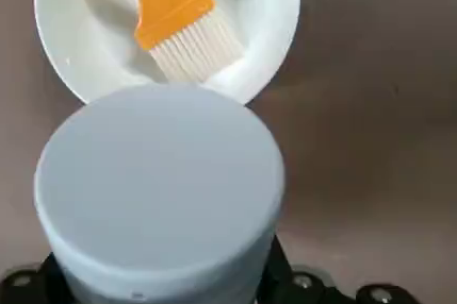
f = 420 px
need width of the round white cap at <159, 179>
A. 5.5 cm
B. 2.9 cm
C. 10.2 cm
A.
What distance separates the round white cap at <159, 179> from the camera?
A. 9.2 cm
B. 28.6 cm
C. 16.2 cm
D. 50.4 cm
A.
